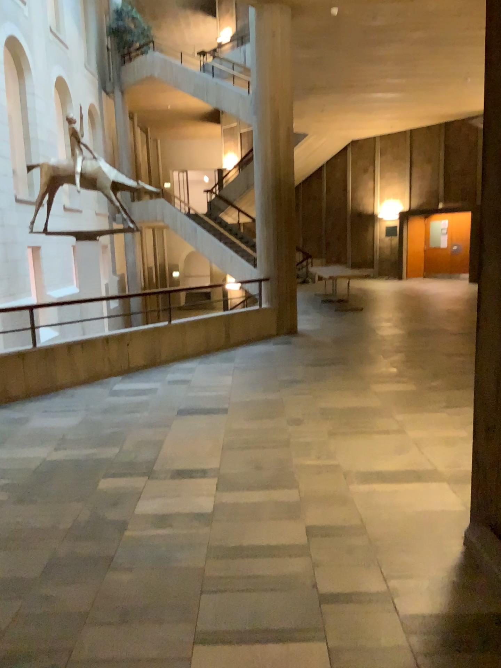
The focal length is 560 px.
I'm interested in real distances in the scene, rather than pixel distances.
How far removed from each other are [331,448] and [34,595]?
86.6 inches

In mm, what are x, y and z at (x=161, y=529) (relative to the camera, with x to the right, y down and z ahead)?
(-475, 1047, 2941)

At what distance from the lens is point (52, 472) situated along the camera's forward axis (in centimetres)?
371

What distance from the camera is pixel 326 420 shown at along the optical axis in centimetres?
460

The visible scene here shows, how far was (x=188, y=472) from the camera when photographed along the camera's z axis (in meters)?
3.65

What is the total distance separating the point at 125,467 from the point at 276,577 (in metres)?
1.61

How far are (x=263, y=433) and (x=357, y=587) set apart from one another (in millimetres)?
1997

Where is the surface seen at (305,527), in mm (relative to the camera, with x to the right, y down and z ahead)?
(282, 1022, 2910)

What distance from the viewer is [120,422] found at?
15.3 ft

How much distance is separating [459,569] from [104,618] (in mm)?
1555

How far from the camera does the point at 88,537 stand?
9.47 ft

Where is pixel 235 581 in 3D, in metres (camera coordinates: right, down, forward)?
(-0.07, 1.11, 2.46)

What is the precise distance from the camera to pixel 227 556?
2.67m

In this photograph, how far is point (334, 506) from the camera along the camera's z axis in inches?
123

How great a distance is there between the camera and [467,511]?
296cm

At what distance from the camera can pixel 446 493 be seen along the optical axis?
3.24 meters
